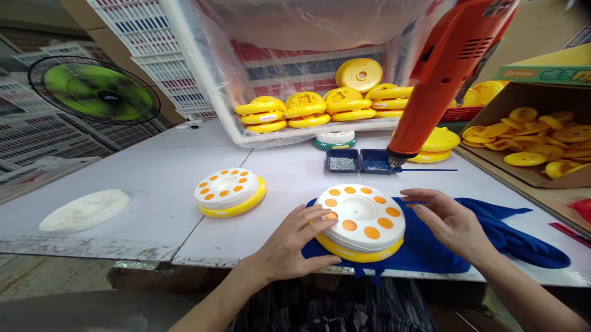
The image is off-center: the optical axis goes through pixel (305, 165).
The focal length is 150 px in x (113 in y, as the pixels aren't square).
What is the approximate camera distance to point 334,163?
0.520m

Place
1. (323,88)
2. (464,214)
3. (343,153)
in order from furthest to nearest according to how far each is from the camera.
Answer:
(323,88)
(343,153)
(464,214)

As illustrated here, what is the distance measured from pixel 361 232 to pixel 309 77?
950mm

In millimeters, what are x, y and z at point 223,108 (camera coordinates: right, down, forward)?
(-288, -268, 513)

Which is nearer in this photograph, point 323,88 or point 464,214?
point 464,214

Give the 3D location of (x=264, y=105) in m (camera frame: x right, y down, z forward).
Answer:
(-0.154, -0.308, 0.559)

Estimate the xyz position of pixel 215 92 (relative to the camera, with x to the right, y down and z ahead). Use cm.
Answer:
(-29.4, -31.8, 47.8)

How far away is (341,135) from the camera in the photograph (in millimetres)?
569

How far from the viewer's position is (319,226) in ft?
0.669

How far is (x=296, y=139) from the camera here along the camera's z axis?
1.933 feet

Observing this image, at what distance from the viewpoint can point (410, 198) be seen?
26.4cm

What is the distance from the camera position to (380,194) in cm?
29.5

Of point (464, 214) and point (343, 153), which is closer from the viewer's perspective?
point (464, 214)

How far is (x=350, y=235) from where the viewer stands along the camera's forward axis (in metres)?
0.219

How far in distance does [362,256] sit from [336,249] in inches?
1.72

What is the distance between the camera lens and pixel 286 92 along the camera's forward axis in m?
0.821

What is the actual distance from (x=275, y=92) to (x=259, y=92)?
0.299ft

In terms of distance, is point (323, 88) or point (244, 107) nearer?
point (244, 107)

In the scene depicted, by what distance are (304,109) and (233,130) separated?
0.988 feet

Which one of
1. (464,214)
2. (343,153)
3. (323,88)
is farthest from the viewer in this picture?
(323,88)

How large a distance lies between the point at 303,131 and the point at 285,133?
0.245ft

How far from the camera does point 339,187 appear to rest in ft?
1.034

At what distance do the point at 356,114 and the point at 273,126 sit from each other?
0.353 m
